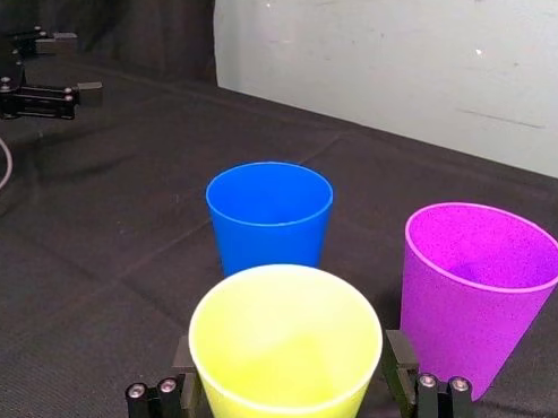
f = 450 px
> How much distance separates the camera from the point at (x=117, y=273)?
It's 291 millimetres away.
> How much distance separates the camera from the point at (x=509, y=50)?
It's 619 millimetres away.
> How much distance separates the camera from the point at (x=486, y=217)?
It's 216 millimetres away.
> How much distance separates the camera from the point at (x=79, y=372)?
It's 225 millimetres away.
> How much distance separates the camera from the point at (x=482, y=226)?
It's 219 millimetres away.
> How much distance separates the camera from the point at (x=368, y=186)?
It's 395 millimetres away.
